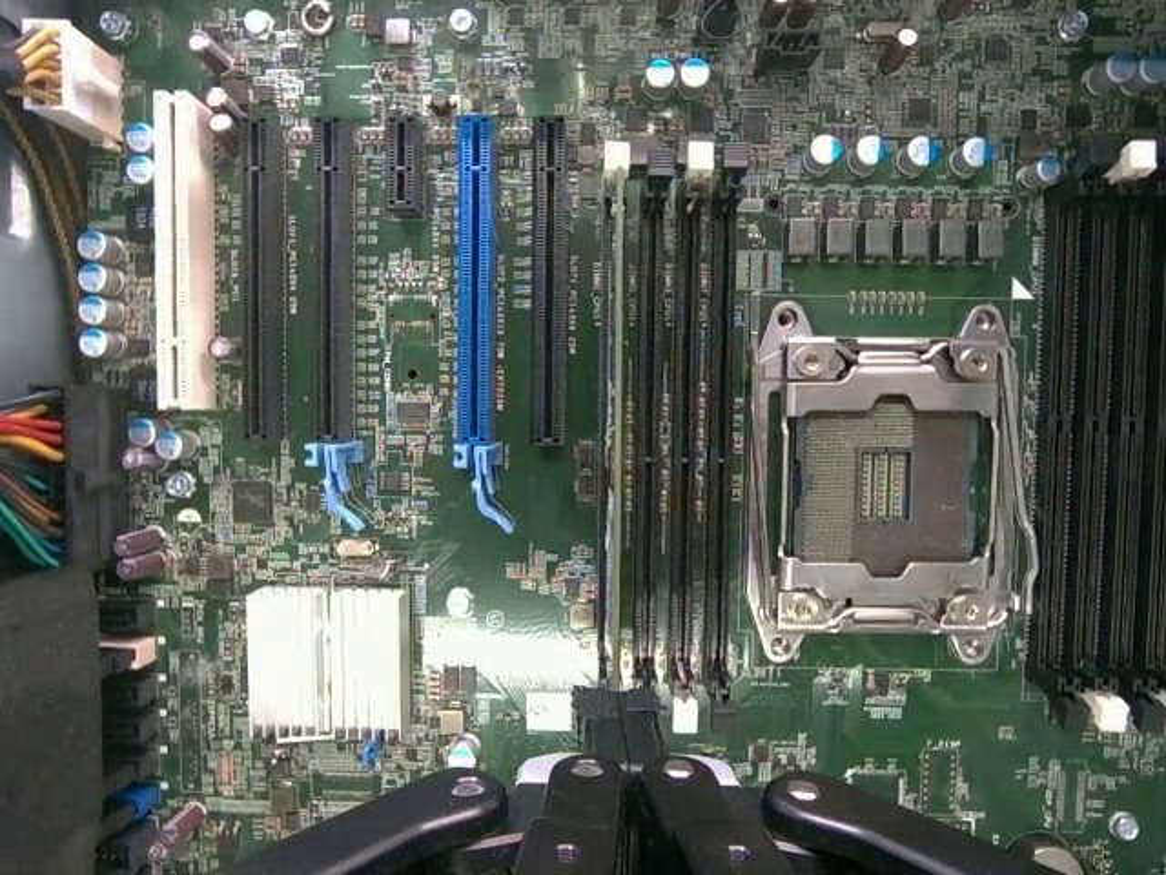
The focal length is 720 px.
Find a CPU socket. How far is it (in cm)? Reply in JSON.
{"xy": [888, 514], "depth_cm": 20.4}
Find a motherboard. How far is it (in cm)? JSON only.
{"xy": [689, 350], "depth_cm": 20.5}
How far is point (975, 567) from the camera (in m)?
0.202
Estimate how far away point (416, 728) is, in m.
0.213
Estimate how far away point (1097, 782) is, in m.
0.210
